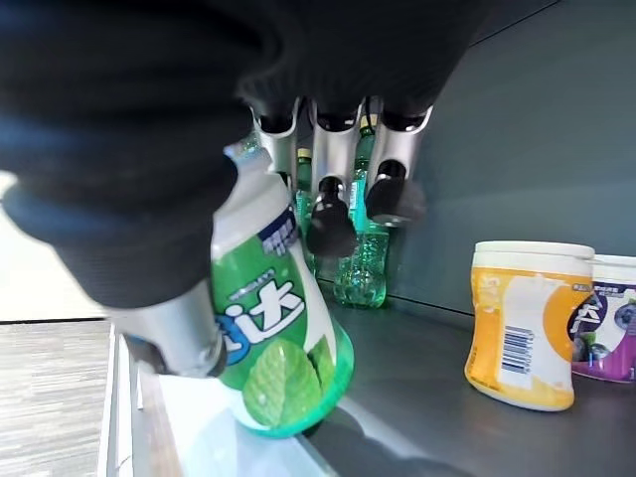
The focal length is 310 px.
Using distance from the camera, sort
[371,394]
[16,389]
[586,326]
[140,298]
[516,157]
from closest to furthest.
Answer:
[140,298]
[371,394]
[586,326]
[516,157]
[16,389]

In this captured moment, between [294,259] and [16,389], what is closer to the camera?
[294,259]

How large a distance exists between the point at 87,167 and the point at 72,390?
5.153 ft

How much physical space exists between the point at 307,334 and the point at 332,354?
0.02m

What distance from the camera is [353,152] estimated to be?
134 millimetres

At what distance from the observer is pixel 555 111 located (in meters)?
0.30

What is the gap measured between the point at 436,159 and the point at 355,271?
0.611ft

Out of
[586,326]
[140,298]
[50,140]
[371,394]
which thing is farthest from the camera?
[586,326]

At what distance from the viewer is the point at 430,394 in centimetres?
18.7

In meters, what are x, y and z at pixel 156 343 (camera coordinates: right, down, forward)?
(-0.035, 0.021, 0.075)

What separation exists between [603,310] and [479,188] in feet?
0.59

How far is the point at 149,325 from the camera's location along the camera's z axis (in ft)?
0.24

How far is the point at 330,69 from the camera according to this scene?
0.07 m

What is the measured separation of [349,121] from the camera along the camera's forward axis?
12.3cm

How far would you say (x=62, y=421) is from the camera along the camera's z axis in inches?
40.20

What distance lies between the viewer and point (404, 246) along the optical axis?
45.1cm

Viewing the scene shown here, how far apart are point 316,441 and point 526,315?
139 millimetres

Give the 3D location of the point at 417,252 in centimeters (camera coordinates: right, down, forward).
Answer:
(15.8, -0.2, 43.1)

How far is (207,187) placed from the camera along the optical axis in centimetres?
6.4

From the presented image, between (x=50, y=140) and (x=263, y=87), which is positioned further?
(x=263, y=87)

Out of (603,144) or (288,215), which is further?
(603,144)

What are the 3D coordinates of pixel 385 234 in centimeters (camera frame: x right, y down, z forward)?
(11.9, -2.9, 45.5)

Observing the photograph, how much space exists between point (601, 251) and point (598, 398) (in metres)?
0.14
